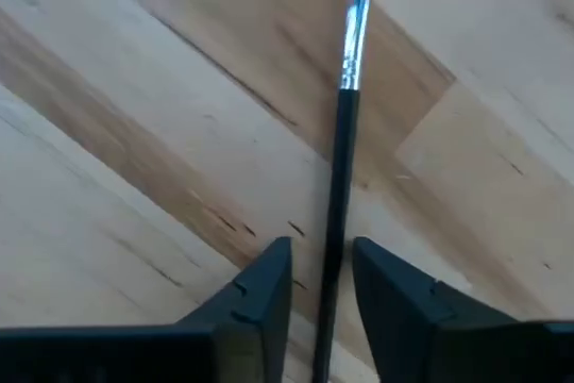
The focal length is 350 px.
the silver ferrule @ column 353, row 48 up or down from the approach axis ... up
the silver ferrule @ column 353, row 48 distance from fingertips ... 61 millimeters
